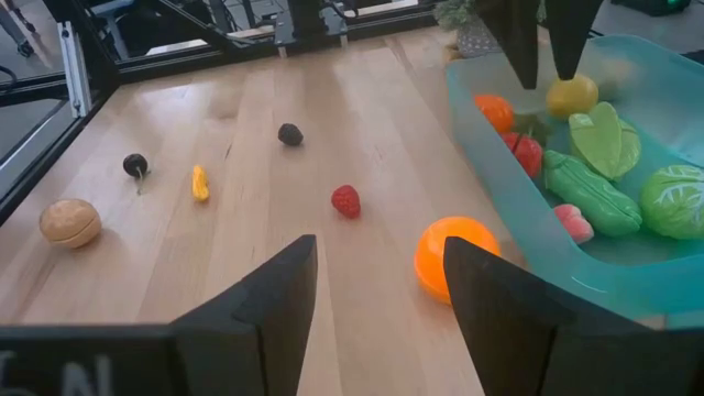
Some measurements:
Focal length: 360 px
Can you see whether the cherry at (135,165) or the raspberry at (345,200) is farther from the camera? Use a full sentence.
Between the cherry at (135,165) and the raspberry at (345,200), the greater distance from the camera belongs to the cherry.
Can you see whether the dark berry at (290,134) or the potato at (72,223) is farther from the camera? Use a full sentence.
Between the dark berry at (290,134) and the potato at (72,223), the greater distance from the camera belongs to the dark berry.
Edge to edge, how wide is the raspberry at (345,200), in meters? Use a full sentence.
A gripper closing on the raspberry at (345,200) needs an opening of about 0.025 m.
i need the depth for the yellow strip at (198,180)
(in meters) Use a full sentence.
The yellow strip at (198,180) is at a depth of 0.358 m.
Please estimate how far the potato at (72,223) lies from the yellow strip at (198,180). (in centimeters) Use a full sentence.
Taking depth into account, the potato at (72,223) and the yellow strip at (198,180) are 11.0 cm apart.
